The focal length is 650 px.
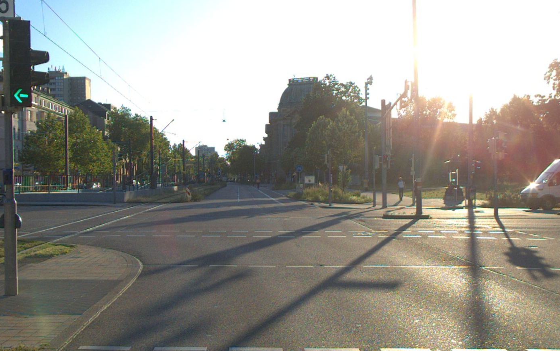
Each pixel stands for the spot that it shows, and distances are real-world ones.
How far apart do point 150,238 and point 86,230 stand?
4121 millimetres

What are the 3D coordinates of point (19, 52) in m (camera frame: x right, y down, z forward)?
(-3.35, -1.50, 8.28)

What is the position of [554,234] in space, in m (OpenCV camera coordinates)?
(8.06, 1.65, 19.31)

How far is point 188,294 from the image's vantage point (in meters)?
8.73

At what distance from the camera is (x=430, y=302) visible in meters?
8.42

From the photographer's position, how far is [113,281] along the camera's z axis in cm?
978

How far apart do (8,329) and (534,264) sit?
970cm

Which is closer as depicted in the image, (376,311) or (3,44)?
(376,311)

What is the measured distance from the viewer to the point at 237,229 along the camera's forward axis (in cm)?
2022

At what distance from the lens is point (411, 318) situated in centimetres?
743

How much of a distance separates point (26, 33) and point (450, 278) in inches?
282

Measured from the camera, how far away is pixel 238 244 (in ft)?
51.7

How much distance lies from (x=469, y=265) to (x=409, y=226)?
937 cm

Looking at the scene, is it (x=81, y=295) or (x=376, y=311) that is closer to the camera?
(x=376, y=311)

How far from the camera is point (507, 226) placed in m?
21.6

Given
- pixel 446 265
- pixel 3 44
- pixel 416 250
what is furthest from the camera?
pixel 416 250

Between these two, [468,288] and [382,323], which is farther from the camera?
[468,288]

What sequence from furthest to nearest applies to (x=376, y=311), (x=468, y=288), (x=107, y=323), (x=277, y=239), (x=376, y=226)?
(x=376, y=226), (x=277, y=239), (x=468, y=288), (x=376, y=311), (x=107, y=323)

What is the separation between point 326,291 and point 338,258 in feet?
12.5

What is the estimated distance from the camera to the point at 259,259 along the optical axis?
12.8 meters

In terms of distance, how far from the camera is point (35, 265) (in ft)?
37.8

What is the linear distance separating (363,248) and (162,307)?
7.74 m

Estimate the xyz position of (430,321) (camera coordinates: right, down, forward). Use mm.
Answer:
(1681, 1549, 7273)
